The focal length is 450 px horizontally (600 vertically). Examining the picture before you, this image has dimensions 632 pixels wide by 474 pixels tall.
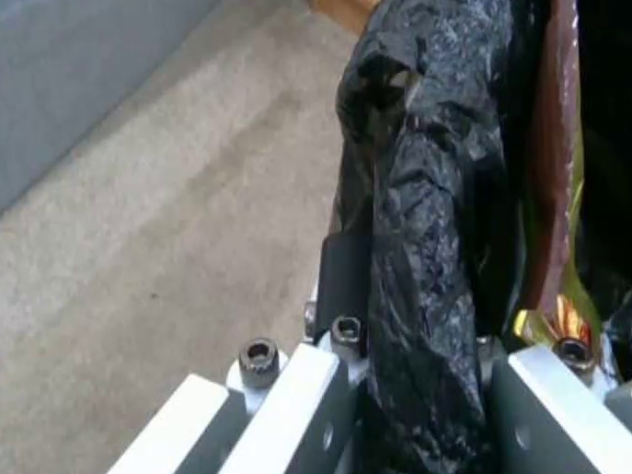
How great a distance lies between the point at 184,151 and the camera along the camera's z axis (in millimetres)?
656

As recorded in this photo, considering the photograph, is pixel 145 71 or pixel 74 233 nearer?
pixel 74 233

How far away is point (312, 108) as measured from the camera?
2.462 feet

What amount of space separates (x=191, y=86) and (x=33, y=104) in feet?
0.777

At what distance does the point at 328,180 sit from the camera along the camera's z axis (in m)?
0.673

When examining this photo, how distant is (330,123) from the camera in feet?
2.411

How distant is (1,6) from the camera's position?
1.522ft

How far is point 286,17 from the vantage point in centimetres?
86.5

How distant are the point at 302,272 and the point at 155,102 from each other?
31.1 centimetres

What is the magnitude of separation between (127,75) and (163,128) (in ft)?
0.250

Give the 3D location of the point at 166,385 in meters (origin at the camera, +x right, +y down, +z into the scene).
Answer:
(-0.156, 0.117, 0.491)

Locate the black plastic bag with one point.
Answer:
(422,248)

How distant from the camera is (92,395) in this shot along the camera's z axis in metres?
0.475

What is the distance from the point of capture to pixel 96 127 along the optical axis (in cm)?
64.5

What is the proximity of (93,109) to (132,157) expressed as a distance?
2.71 inches

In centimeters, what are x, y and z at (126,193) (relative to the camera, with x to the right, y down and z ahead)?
(-24.6, -4.3, 60.4)

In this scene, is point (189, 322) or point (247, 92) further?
point (247, 92)
